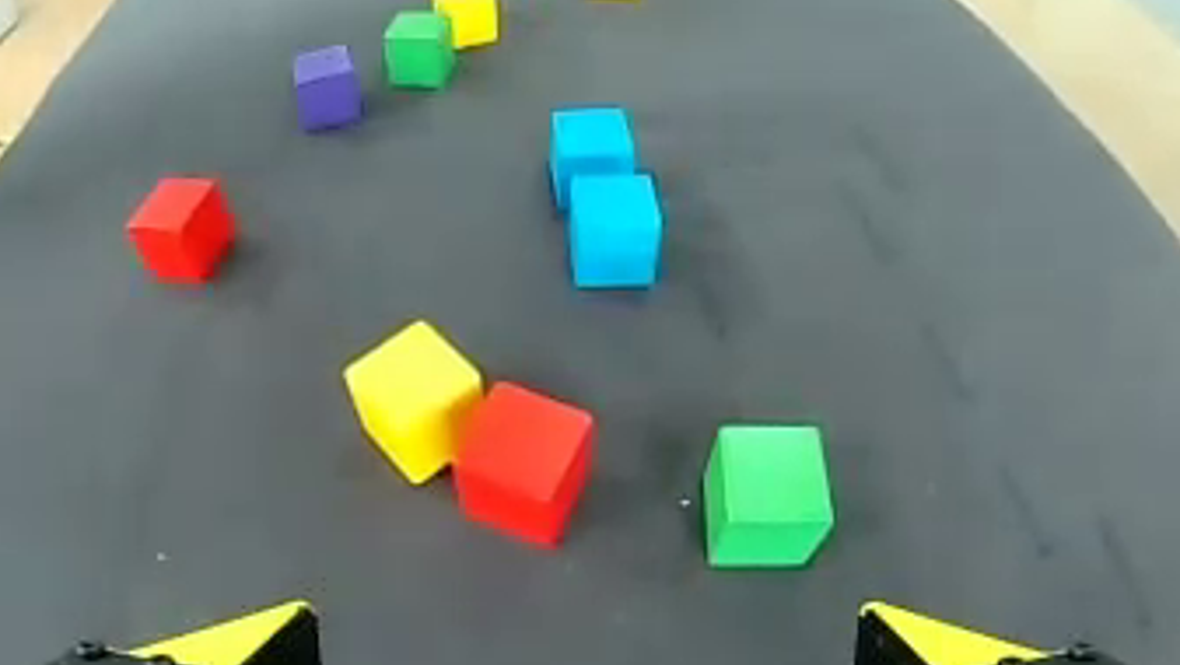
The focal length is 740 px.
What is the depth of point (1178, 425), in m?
0.247
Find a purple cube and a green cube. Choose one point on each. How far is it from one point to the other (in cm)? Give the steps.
Purple cube: at (330, 103), depth: about 32.6 cm
Green cube: at (768, 495), depth: about 19.0 cm
Difference in the image plane: about 23.9 cm
Depth difference = 32.6 - 19.0 = 13.6 cm
Straight-line distance = sqrt(difference in the image plane^2 + depth difference^2) = sqrt(23.9^2 + 13.6^2) = 27.5 cm
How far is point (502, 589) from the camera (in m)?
0.200
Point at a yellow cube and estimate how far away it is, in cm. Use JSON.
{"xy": [418, 390], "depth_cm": 20.4}
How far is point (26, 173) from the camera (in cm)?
31.7
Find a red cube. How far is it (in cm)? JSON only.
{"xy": [183, 225], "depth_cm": 24.8}
